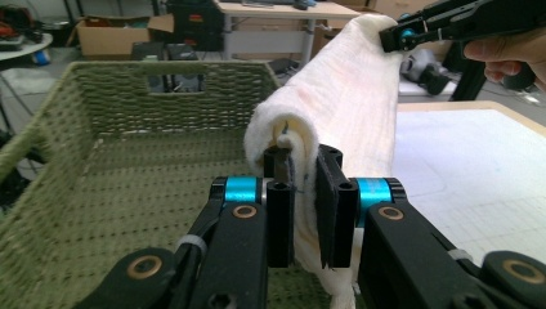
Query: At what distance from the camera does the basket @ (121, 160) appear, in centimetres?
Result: 38.5 cm.
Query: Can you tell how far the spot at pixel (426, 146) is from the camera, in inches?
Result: 19.8 in.
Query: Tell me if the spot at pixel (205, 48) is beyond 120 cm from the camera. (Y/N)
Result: Y.
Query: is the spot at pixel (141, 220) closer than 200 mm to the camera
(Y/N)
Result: N.
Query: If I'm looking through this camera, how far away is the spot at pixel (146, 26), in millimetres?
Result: 2333 mm.
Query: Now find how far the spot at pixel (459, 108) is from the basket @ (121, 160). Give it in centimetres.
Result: 74.1 cm.
